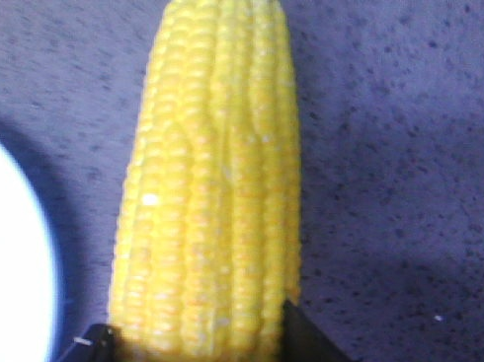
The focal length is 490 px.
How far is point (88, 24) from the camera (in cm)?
22.5
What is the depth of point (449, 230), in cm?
17.1
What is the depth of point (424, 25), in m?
0.183
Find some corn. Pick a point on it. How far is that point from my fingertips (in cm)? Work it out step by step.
Where the fingertips would meet: pixel (203, 358), depth ≈ 11.7 cm
Corn: pixel (209, 238), depth ≈ 10.6 cm
Ahead = object depth − fingertip depth = 10.6 − 11.7 = -1.1 cm
Right of the fingertips ≈ 0.1 cm
Down from the fingertips ≈ -2.9 cm
Total distance = √(ahead² + right² + down²) = √((-1.1)² + 0.1² + (-2.9)²) = 3.1 cm
